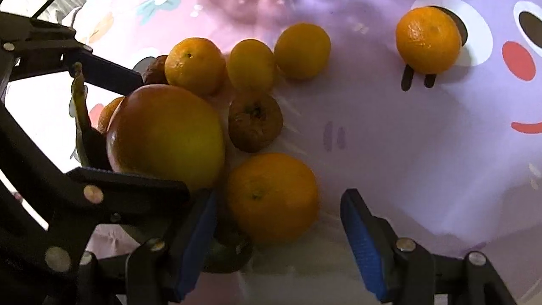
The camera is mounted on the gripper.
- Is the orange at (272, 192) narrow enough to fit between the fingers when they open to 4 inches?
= Yep.
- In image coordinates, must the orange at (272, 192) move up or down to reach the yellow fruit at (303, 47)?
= up
